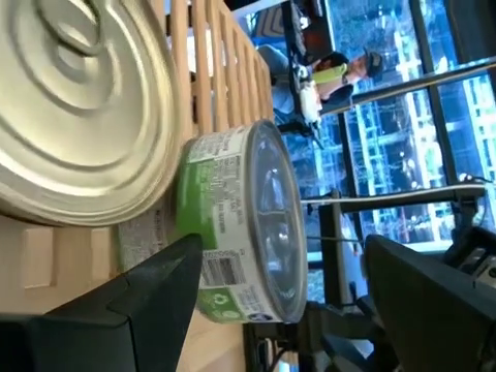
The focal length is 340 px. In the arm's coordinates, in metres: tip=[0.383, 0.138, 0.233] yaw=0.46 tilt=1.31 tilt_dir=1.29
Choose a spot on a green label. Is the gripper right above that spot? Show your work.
Green label: pixel (218, 233)
Going straight down, the gripper lands at: (244, 250)
Offset right in the picture ~ -0.002 m
Offset up in the picture ~ 0.007 m
Picture right, in the arm's axes = (cos(yaw), sin(yaw)) = (cos(0.46), sin(0.46)) = (0.896, 0.444)
Picture up, in the arm's axes = (-sin(yaw), cos(yaw)) = (-0.444, 0.896)
Move = offset right * picture right + offset up * picture up = -0.002 * (0.896, 0.444) + 0.007 * (-0.444, 0.896) = (-0.005, 0.005) m
Target = tip + move = (0.383, 0.138) + (-0.005, 0.005) = (0.378, 0.143) m
Length of the move = sqrt((-0.005)**2 + 0.005**2) = 0.007 m
Lined up (within 0.02 m)? 0.007 < 0.02, so yes
